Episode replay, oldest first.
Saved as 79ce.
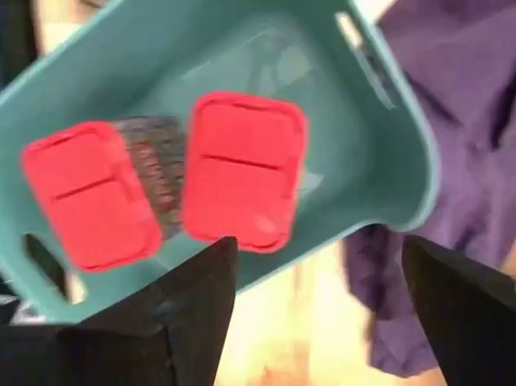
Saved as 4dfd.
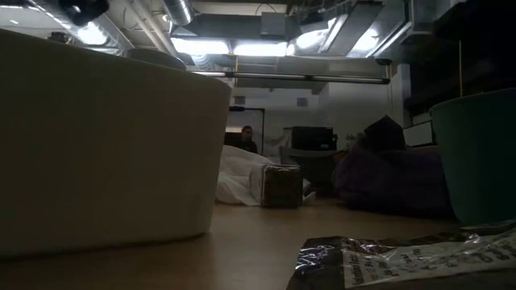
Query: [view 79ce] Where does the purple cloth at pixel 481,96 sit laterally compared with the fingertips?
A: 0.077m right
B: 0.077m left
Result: A
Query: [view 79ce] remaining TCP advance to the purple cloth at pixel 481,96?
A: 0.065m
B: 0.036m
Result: A
